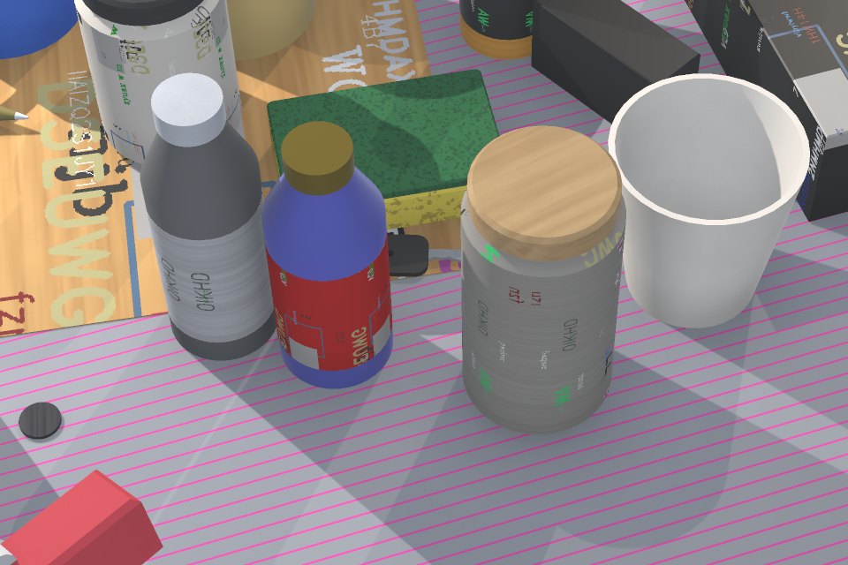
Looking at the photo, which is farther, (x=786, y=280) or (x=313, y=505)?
(x=786, y=280)

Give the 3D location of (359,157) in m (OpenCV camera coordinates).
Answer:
(-0.032, -0.061, 0.961)

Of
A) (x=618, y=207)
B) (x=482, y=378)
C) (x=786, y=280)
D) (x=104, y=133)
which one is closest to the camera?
(x=618, y=207)

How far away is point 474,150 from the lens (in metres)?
0.962

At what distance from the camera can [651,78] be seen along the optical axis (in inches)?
37.95

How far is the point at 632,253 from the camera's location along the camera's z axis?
90.8cm

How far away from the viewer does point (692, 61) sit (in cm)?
97.2

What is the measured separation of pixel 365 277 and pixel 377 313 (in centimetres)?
3.3

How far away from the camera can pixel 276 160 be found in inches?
38.63

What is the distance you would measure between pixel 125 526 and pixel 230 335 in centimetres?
30.8

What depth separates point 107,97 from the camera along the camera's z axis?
96.6cm

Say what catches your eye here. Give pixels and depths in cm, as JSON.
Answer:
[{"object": "bottle", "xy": [207, 222], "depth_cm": 84.5}, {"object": "coin", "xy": [40, 420], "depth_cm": 90.7}]

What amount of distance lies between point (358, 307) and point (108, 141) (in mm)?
210

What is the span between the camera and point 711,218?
0.959m

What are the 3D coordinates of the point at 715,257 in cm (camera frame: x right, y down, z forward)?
(12.9, -1.1, 87.4)

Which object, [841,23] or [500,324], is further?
[841,23]

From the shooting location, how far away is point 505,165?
31.83 inches

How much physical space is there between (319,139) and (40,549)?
275mm
